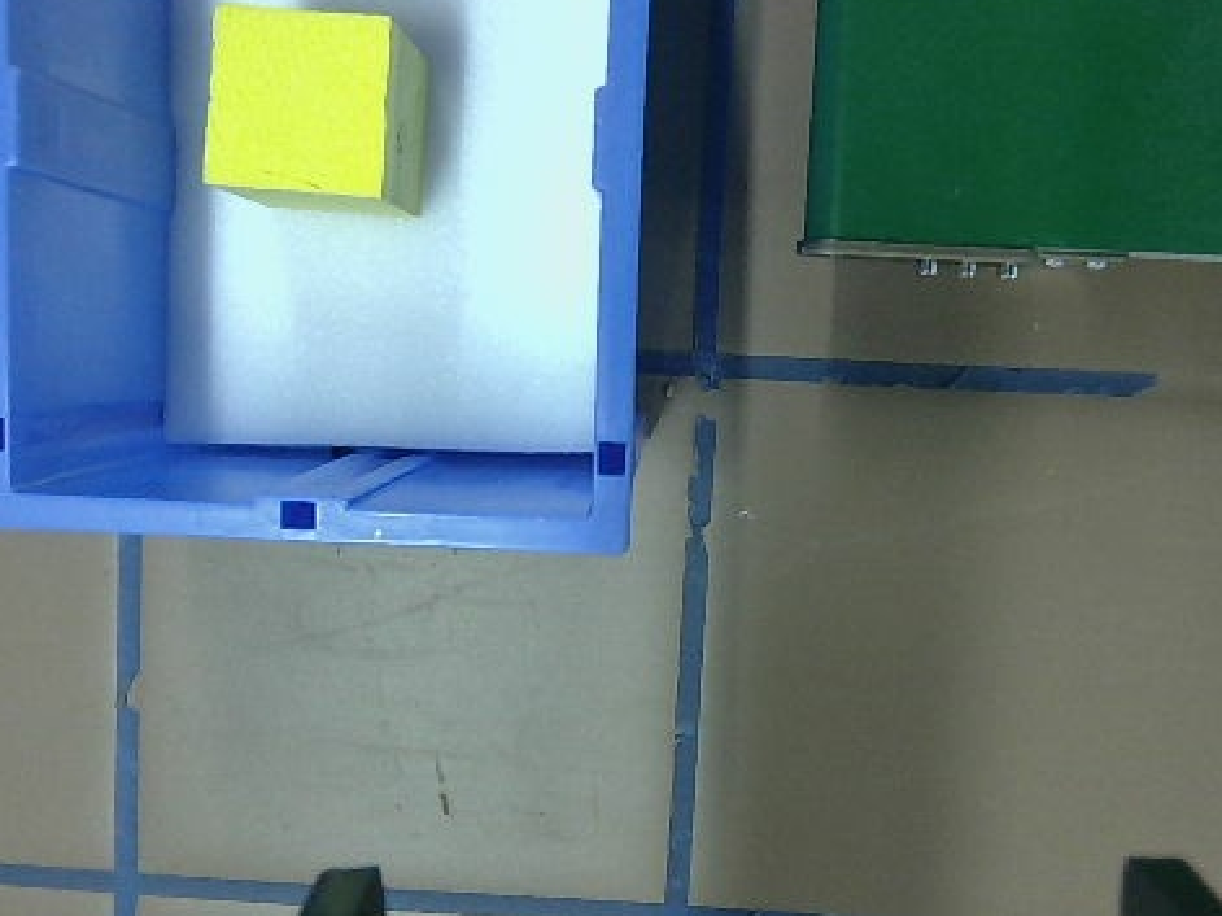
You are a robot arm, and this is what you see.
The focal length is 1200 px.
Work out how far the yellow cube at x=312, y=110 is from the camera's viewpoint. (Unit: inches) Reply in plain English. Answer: In camera coordinates, the yellow cube at x=312, y=110 has a depth of 15.6 in.
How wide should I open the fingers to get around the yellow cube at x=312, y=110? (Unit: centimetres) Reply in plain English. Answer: From the image, the width of the yellow cube at x=312, y=110 is estimated at 7.5 cm.
